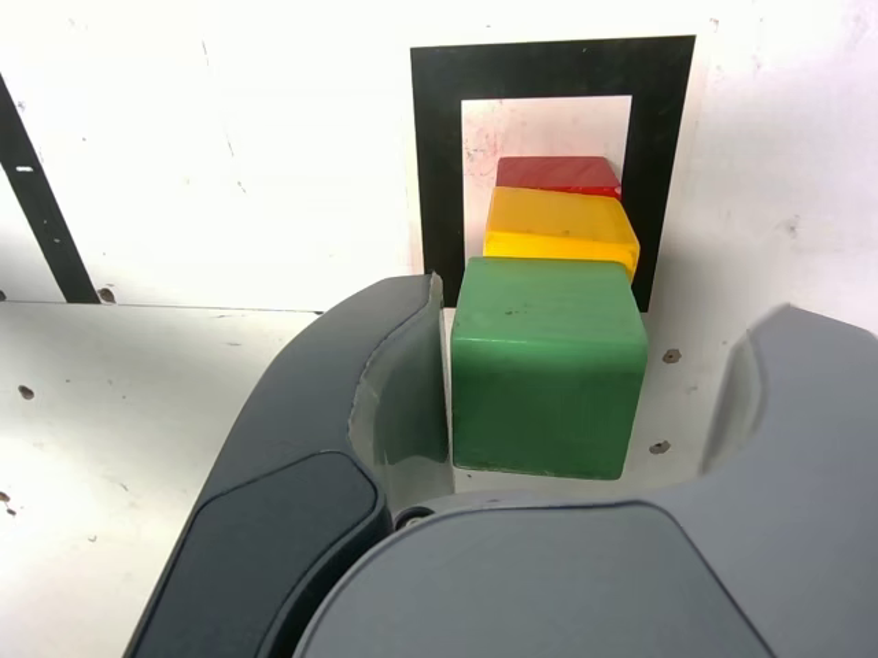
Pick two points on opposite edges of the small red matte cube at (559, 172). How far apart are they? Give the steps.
Physical span: about 4.3 cm
Edge pixels: (499, 166), (616, 178)
Span in pixels = sqrt((616 - 499)^2 + (178 - 166)^2) = 118 px
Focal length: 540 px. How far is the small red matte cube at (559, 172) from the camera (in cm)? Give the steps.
Depth = focal length * physical span / span in pixels = 540 * 4.3 / 118 = 19.7 cm
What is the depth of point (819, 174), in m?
0.195
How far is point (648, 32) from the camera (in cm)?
17.9
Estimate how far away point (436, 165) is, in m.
0.212
